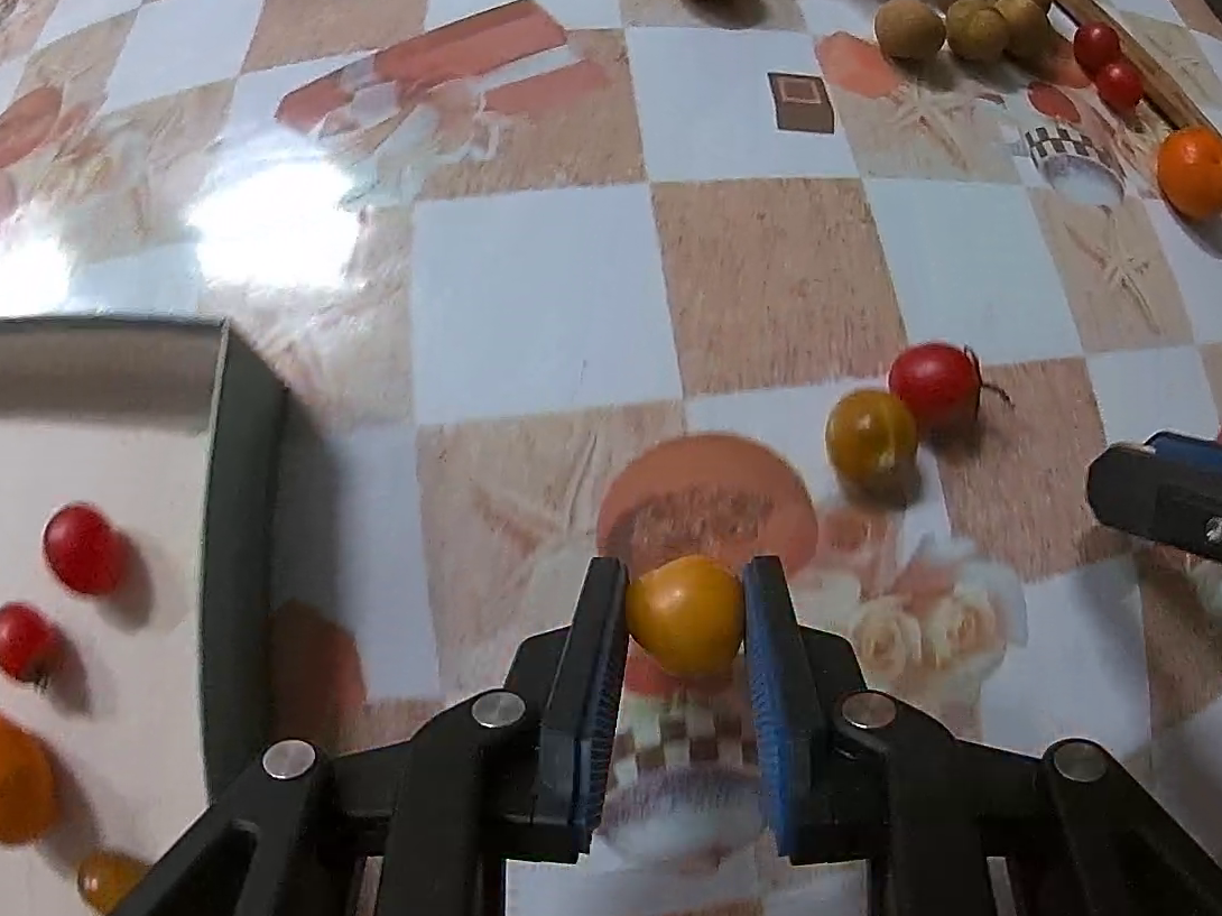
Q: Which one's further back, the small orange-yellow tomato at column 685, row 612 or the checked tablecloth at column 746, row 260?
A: checked tablecloth
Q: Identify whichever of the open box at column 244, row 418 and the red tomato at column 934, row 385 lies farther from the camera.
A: red tomato
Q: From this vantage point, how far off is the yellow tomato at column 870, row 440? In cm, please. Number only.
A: 15.5
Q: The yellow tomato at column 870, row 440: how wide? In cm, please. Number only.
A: 2.2
